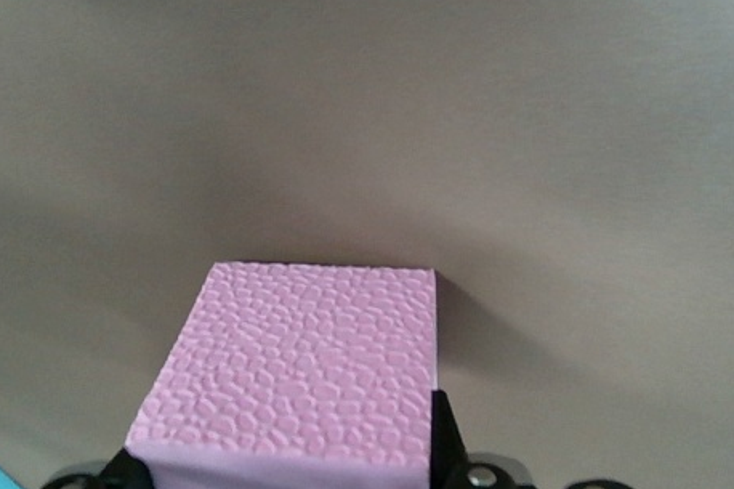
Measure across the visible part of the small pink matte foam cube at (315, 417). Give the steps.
Physical span ≈ 5.7 cm
Opposite edges: (137, 417), (430, 417)
Apparent span = 430 - 137 = 293 px
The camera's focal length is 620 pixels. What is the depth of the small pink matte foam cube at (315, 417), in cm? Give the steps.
Distance = focal length × physical span / apparent span = 620 × 5.7 / 293 = 12.1 cm
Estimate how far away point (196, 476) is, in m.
0.117
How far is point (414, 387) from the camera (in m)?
0.124
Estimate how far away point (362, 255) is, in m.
0.160
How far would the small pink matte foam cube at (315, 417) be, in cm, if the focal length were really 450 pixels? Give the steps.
Distance = focal length × physical span / apparent span = 450 × 5.7 / 293 = 8.8 cm
